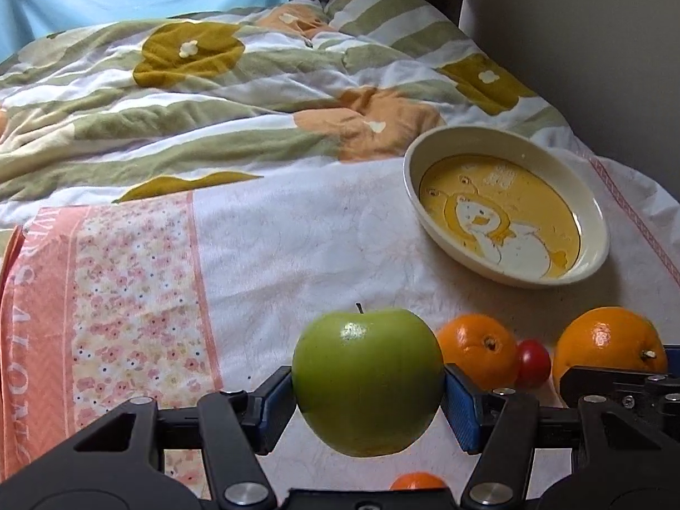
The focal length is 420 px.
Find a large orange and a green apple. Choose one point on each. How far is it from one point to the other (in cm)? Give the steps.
Large orange: pixel (475, 342), depth ≈ 23.9 cm
Green apple: pixel (367, 375), depth ≈ 12.0 cm
Difference in the image plane ≈ 6.4 cm
Depth difference = 23.9 − 12.0 = 11.9 cm
Total distance = √(difference in the image plane² + depth difference²) = √(6.4² + 11.9²) = 13.5 cm
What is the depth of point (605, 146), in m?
0.924
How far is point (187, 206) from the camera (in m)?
0.325
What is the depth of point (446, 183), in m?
0.375
